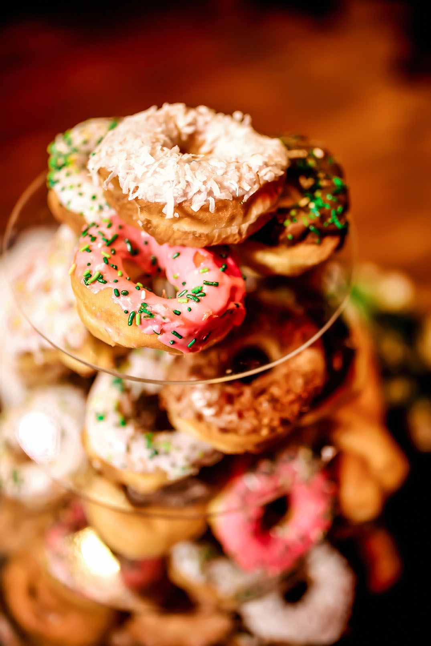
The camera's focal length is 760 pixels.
- the pink donut with green sprinkles at [138, 299] depth: 0.342 metres
- the donut at [191, 173] depth: 0.337 metres
- the point at [189, 259] depth: 0.355 metres
- the chocolate glazed donut at [249, 395] depth: 0.400 metres
